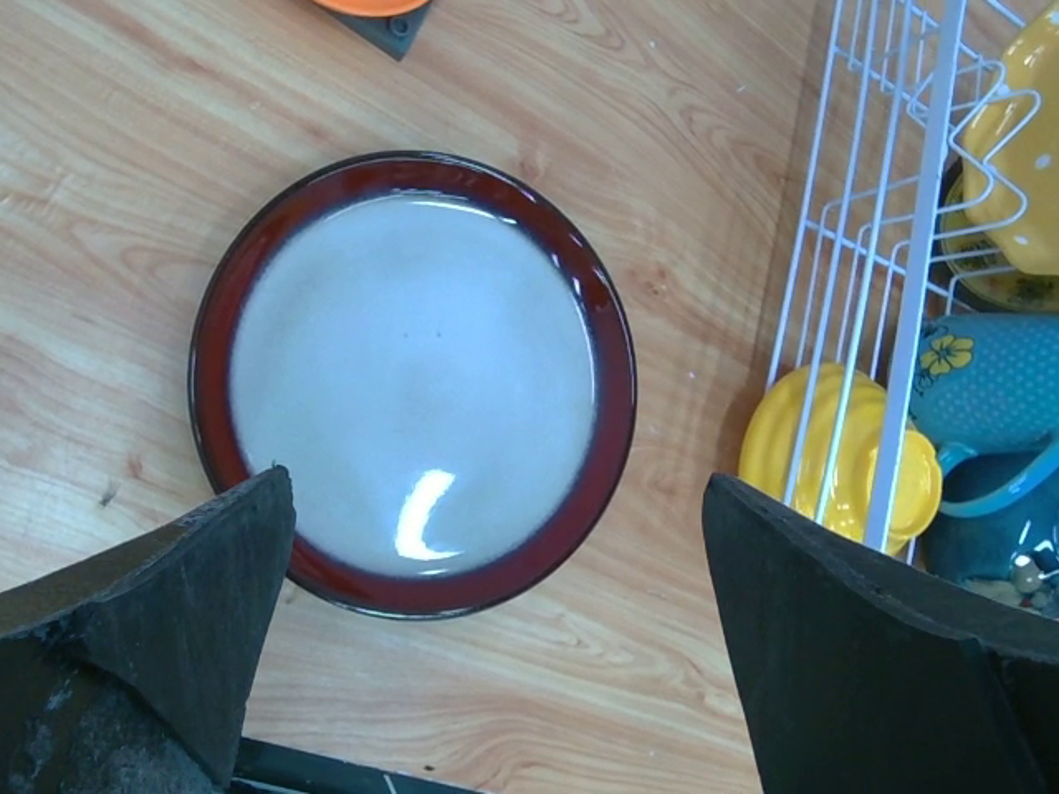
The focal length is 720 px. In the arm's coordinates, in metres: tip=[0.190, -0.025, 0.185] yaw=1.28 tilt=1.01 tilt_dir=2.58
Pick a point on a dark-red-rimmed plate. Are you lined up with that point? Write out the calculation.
Dark-red-rimmed plate: pixel (411, 354)
Going straight down, the gripper lands at: (334, 466)
Error right in the image ≈ 0.031 m
Error up in the image ≈ 0.050 m
Image right, in the arm's axes = (cos(yaw), sin(yaw)) = (cos(1.28), sin(1.28)) = (0.287, 0.958)
Image up, in the arm's axes = (-sin(yaw), cos(yaw)) = (-0.958, 0.287)
Move = error right · image right + error up · image up = 0.031 · (0.287, 0.958) + 0.050 · (-0.958, 0.287) = (-0.039, 0.044) m
Target = tip + move = (0.190, -0.025) + (-0.039, 0.044) = (0.151, 0.019) m
Distance to move = √((-0.039)² + 0.044²) = 0.059 m
Lined up (within 0.02 m)? 0.059 ≥ 0.02, so no
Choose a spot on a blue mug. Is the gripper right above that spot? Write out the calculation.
Blue mug: pixel (1035, 384)
Going straight down, the gripper lands at: (334, 466)
Error right in the image ≈ 0.332 m
Error up in the image ≈ 0.045 m
Image right, in the arm's axes = (cos(yaw), sin(yaw)) = (cos(1.28), sin(1.28)) = (0.287, 0.958)
Image up, in the arm's axes = (-sin(yaw), cos(yaw)) = (-0.958, 0.287)
Move = error right · image right + error up · image up = 0.332 · (0.287, 0.958) + 0.045 · (-0.958, 0.287) = (0.052, 0.331) m
Target = tip + move = (0.190, -0.025) + (0.052, 0.331) = (0.242, 0.306) m
Distance to move = √(0.052² + 0.331²) = 0.335 m
Lined up (within 0.02 m)? 0.335 ≥ 0.02, so no
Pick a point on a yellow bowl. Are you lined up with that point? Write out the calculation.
Yellow bowl: pixel (771, 434)
Going straight down, the gripper lands at: (334, 466)
Error right in the image ≈ 0.224 m
Error up in the image ≈ 0.019 m
Image right, in the arm's axes = (cos(yaw), sin(yaw)) = (cos(1.28), sin(1.28)) = (0.287, 0.958)
Image up, in the arm's axes = (-sin(yaw), cos(yaw)) = (-0.958, 0.287)
Move = error right · image right + error up · image up = 0.224 · (0.287, 0.958) + 0.019 · (-0.958, 0.287) = (0.046, 0.220) m
Target = tip + move = (0.190, -0.025) + (0.046, 0.220) = (0.236, 0.195) m
Distance to move = √(0.046² + 0.220²) = 0.225 m
Lined up (within 0.02 m)? 0.225 ≥ 0.02, so no
